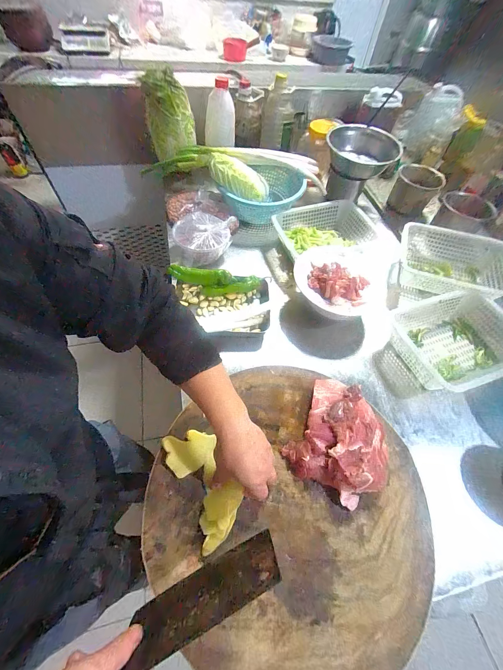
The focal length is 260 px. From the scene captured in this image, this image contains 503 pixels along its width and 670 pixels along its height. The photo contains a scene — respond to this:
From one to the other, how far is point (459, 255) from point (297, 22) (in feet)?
7.433

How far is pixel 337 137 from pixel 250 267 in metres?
0.588

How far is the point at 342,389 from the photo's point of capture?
20.29 inches

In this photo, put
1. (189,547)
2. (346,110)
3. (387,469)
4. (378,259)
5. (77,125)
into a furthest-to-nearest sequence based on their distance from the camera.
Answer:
(346,110)
(77,125)
(378,259)
(387,469)
(189,547)

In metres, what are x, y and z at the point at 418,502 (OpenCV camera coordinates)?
(0.282, 0.285, 0.443)

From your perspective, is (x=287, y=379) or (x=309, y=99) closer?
(x=287, y=379)

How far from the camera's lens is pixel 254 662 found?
1.076ft

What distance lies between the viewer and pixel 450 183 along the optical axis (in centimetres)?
99.1

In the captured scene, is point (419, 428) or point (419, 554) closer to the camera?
point (419, 554)

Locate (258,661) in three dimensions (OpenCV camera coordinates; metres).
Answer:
(0.009, 0.412, 0.329)

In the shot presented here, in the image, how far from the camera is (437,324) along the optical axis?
2.403 feet

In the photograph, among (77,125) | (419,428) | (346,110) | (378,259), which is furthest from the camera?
(346,110)

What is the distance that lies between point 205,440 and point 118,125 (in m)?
1.120

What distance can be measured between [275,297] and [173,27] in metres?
2.406

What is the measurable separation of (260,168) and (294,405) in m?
0.834

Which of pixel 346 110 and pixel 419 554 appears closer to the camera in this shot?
pixel 419 554

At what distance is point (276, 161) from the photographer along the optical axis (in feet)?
2.867

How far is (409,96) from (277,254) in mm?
924

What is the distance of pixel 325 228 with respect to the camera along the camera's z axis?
0.926 m

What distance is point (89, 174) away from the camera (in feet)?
3.530

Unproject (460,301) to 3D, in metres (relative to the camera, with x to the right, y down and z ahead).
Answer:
(0.560, -0.090, 0.700)

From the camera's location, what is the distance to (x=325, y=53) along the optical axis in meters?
1.858

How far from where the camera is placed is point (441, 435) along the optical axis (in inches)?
22.72
